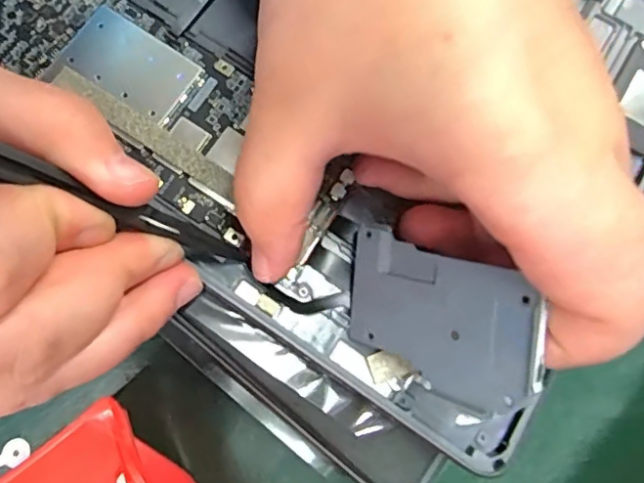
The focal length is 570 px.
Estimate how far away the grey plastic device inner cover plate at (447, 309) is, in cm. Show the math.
Edges: (351, 291), (543, 355)
Real size: about 4.9 cm
Size in pixels = sqrt((543 - 351)^2 + (355 - 291)^2) = 202 px
Depth = focal length * real size / size in pixels = 570 * 4.9 / 202 = 13.8 cm
